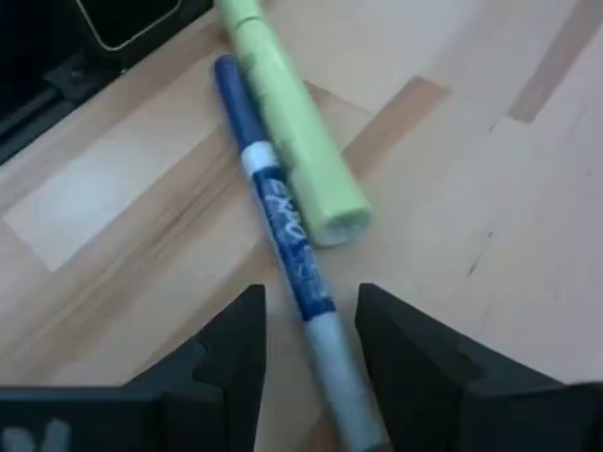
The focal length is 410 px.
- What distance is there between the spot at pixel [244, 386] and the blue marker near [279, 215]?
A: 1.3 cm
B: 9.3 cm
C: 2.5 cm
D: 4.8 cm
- D: 4.8 cm
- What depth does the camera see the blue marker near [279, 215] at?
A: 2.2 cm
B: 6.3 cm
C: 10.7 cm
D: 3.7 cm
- C: 10.7 cm
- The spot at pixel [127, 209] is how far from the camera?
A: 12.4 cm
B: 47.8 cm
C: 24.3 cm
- A: 12.4 cm
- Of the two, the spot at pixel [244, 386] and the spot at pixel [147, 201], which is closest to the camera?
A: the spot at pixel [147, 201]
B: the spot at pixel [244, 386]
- B: the spot at pixel [244, 386]
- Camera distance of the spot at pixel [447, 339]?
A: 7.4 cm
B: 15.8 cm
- A: 7.4 cm
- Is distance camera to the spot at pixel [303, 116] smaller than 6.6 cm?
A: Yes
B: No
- B: No
